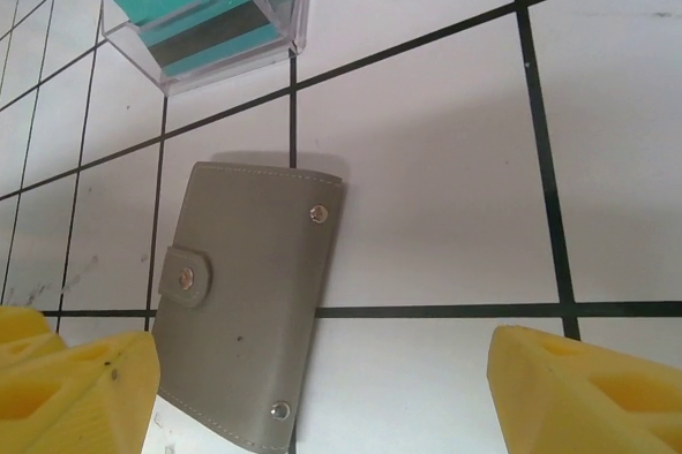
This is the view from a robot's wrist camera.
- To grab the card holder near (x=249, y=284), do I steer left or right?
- From what I can see, left.
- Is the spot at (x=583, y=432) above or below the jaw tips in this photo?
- The spot at (x=583, y=432) appears below the jaw tips in the photo.
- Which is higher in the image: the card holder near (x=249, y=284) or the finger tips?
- In the image, the card holder near (x=249, y=284) appears higher than the finger tips.
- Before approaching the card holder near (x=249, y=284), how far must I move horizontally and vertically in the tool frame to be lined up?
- It's 0.027 m left and 0.043 m down.
